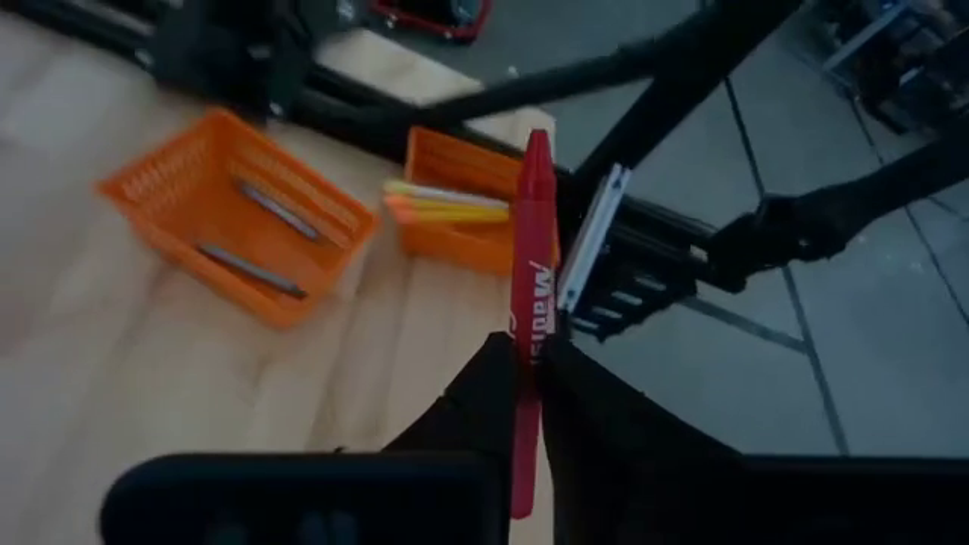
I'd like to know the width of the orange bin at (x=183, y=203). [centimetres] 15.3
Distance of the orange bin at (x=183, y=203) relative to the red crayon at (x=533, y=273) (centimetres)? 37.5
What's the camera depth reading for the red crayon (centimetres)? 10.7
